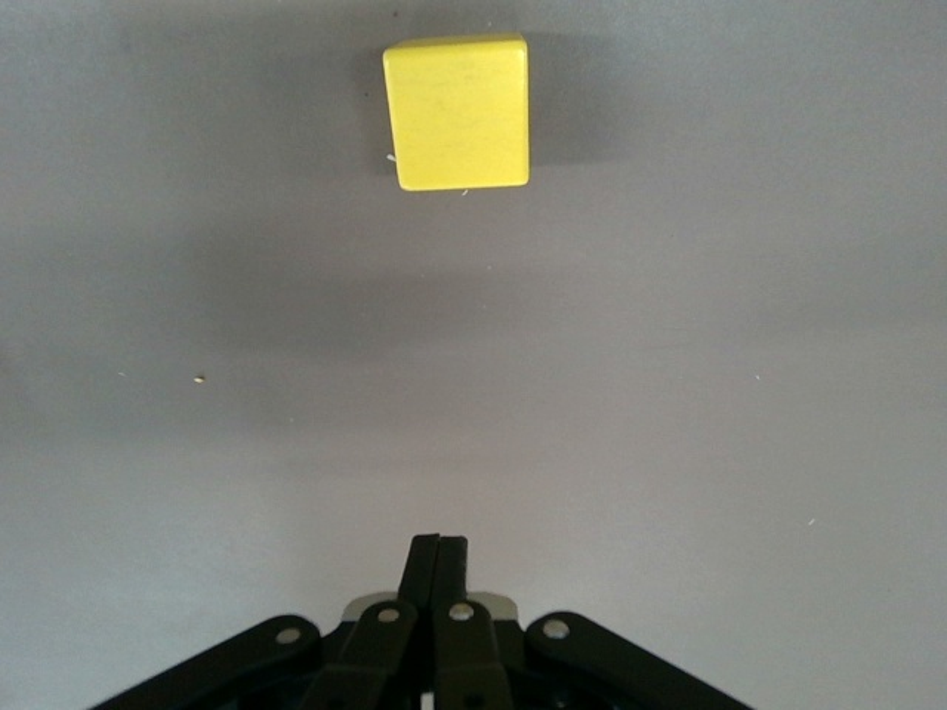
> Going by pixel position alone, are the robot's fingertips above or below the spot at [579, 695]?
above
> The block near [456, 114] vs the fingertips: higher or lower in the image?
higher
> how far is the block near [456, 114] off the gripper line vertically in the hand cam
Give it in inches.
up 5.5
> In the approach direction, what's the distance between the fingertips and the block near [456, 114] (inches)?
2.2
